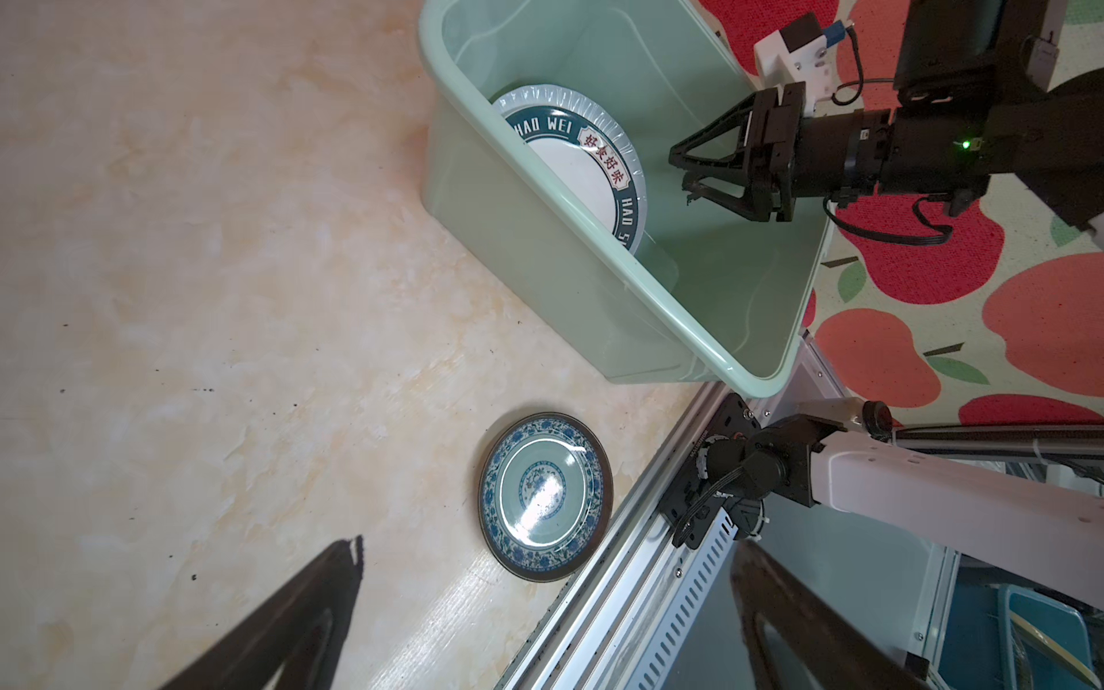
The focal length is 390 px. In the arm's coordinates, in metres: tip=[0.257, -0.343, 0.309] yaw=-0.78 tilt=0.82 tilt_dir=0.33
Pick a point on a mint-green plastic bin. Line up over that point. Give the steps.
Mint-green plastic bin: at (680, 310)
Going straight down, the gripper lands at: (407, 473)
Offset right in the picture ≈ 0.153 m
Offset up in the picture ≈ 0.111 m
Picture right, in the arm's axes = (cos(yaw), sin(yaw)) = (cos(-0.78), sin(-0.78)) = (0.711, -0.703)
Picture up, in the arm's axes = (-sin(yaw), cos(yaw)) = (0.703, 0.711)
Move = offset right * picture right + offset up * picture up = 0.153 * (0.711, -0.703) + 0.111 * (0.703, 0.711) = (0.187, -0.029) m
Goal = tip + move = (0.257, -0.343) + (0.187, -0.029) = (0.444, -0.372) m
Distance to move = sqrt(0.187^2 + (-0.029)^2) = 0.189 m
Lined up already (within 0.02 m)? 0.189 >= 0.02, so no
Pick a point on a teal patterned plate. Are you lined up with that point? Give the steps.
Teal patterned plate: at (546, 485)
Going straight down, the gripper lands at: (407, 473)
Offset right in the picture ≈ 0.139 m
Offset up in the picture ≈ -0.014 m
Picture right, in the arm's axes = (cos(yaw), sin(yaw)) = (cos(-0.78), sin(-0.78)) = (0.711, -0.703)
Picture up, in the arm's axes = (-sin(yaw), cos(yaw)) = (0.703, 0.711)
Move = offset right * picture right + offset up * picture up = 0.139 * (0.711, -0.703) + (-0.014) * (0.703, 0.711) = (0.089, -0.108) m
Goal = tip + move = (0.257, -0.343) + (0.089, -0.108) = (0.346, -0.451) m
Distance to move = sqrt(0.089^2 + (-0.108)^2) = 0.140 m
Lined up (within 0.02 m)? 0.140 >= 0.02, so no
